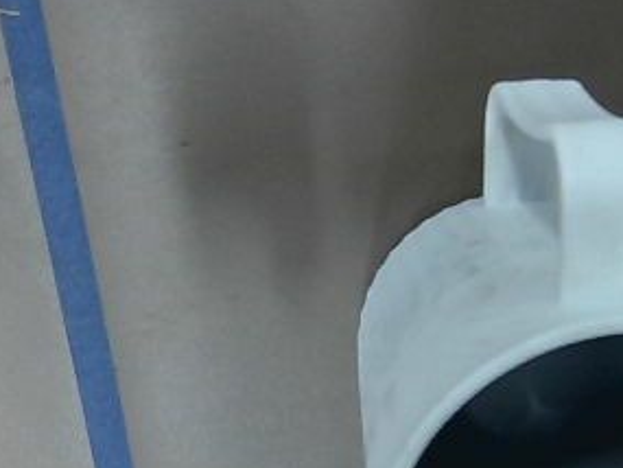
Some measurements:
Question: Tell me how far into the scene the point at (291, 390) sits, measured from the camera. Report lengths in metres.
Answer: 0.238 metres

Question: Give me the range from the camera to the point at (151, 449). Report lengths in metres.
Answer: 0.242 metres

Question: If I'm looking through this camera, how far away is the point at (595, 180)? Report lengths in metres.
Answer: 0.161 metres

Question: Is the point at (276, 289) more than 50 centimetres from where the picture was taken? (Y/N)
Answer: N

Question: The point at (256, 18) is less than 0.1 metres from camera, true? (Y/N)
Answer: N

